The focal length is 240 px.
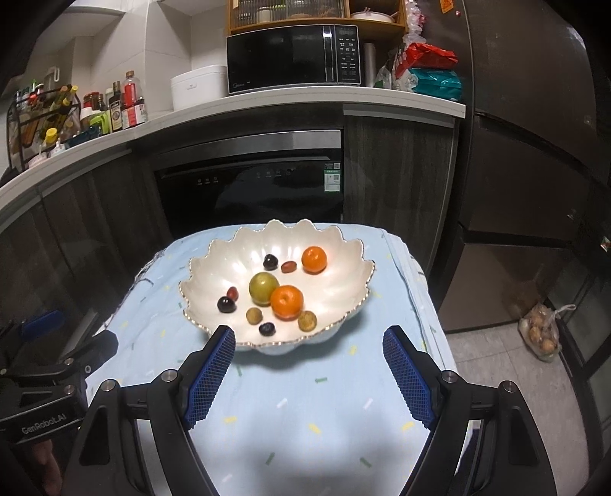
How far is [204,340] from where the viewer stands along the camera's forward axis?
1.000 feet

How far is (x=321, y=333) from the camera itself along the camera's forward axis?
0.24 metres

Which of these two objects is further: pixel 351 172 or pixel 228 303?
pixel 351 172

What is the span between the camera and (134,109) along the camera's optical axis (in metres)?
0.50

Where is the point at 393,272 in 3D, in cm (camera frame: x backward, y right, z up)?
(-40.1, 15.0, -1.5)

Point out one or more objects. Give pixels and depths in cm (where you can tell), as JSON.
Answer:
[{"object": "clothed table", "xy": [305, 419], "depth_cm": 21.3}, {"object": "bag", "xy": [542, 332]}, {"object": "green-yellow fruit", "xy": [264, 288], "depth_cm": 33.5}, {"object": "white scalloped bowl", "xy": [343, 282], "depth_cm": 36.3}]

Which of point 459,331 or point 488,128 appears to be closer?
point 488,128

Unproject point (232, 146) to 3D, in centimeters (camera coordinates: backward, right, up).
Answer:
(-55.3, -20.3, 31.3)

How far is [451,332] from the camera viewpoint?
0.80m

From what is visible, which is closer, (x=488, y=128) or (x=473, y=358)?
(x=488, y=128)

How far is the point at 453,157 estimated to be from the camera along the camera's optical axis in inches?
20.63

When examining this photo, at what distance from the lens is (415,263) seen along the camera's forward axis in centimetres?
43.0

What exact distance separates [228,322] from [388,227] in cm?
53.9

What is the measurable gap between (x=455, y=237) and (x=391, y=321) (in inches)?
17.94

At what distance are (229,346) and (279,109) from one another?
576mm

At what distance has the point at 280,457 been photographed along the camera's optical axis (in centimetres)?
17.7

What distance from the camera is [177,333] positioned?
1.026 feet

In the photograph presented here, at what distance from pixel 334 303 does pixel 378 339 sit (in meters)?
0.08
